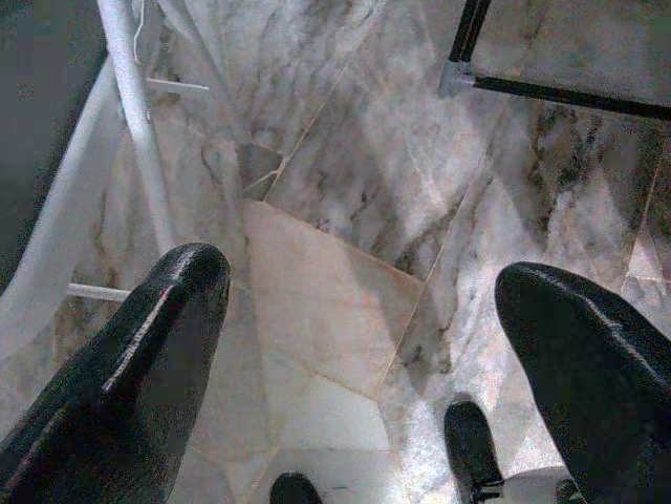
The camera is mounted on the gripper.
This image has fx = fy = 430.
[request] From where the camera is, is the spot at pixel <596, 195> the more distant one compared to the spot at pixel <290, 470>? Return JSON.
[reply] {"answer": true}
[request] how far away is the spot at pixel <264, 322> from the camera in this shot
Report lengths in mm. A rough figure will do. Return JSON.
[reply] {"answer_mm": 666}
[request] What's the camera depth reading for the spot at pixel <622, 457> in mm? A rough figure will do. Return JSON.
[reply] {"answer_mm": 65}
